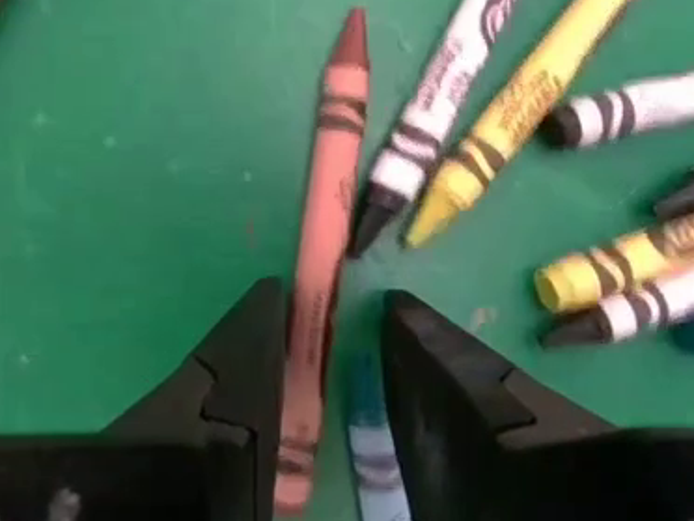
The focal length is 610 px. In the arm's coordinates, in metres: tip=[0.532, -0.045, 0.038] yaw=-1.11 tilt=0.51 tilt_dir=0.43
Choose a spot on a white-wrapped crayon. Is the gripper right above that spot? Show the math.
White-wrapped crayon: pixel (456, 62)
Going straight down, the gripper lands at: (335, 315)
Offset right in the image ~ 0.021 m
Offset up in the image ~ 0.045 m
Image right, in the arm's axes = (cos(yaw), sin(yaw)) = (cos(-1.11), sin(-1.11)) = (0.445, -0.896)
Image up, in the arm's axes = (-sin(yaw), cos(yaw)) = (0.896, 0.445)
Move = offset right * image right + offset up * image up = 0.021 * (0.445, -0.896) + 0.045 * (0.896, 0.445) = (0.050, 0.001) m
Goal = tip + move = (0.532, -0.045) + (0.050, 0.001) = (0.582, -0.044) m
Distance to move = sqrt(0.050**2 + 0.001**2) = 0.050 m
Lined up (within 0.02 m)? 0.050 >= 0.02, so no
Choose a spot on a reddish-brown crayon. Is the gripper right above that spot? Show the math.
Reddish-brown crayon: pixel (318, 230)
Going straight down, the gripper lands at: (335, 315)
Offset right in the image ~ -0.004 m
Offset up in the image ~ 0.015 m
Image right, in the arm's axes = (cos(yaw), sin(yaw)) = (cos(-1.11), sin(-1.11)) = (0.445, -0.896)
Image up, in the arm's axes = (-sin(yaw), cos(yaw)) = (0.896, 0.445)
Move = offset right * image right + offset up * image up = -0.004 * (0.445, -0.896) + 0.015 * (0.896, 0.445) = (0.012, 0.010) m
Goal = tip + move = (0.532, -0.045) + (0.012, 0.010) = (0.544, -0.035) m
Distance to move = sqrt(0.012**2 + 0.010**2) = 0.016 m
Lined up (within 0.02 m)? 0.016 < 0.02, so yes
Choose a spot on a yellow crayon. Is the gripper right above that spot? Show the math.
Yellow crayon: pixel (568, 53)
Going straight down, the gripper lands at: (335, 315)
Offset right in the image ~ 0.041 m
Offset up in the image ~ 0.048 m
Image right, in the arm's axes = (cos(yaw), sin(yaw)) = (cos(-1.11), sin(-1.11)) = (0.445, -0.896)
Image up, in the arm's axes = (-sin(yaw), cos(yaw)) = (0.896, 0.445)
Move = offset right * image right + offset up * image up = 0.041 * (0.445, -0.896) + 0.048 * (0.896, 0.445) = (0.061, -0.015) m
Goal = tip + move = (0.532, -0.045) + (0.061, -0.015) = (0.593, -0.060) m
Distance to move = sqrt(0.061**2 + (-0.015)**2) = 0.063 m
Lined up (within 0.02 m)? 0.063 >= 0.02, so no
